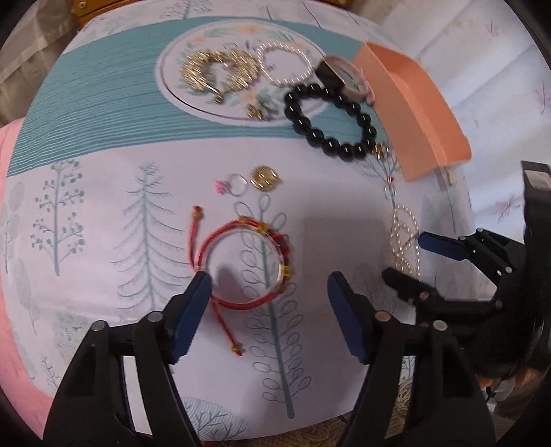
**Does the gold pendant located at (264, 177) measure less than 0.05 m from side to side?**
yes

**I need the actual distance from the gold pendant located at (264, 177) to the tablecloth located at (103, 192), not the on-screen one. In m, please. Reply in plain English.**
Best guess: 0.131 m.

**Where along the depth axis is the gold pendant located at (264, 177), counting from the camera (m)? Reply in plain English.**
0.154 m or so.

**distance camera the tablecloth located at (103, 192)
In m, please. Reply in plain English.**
Looks like 0.129 m.

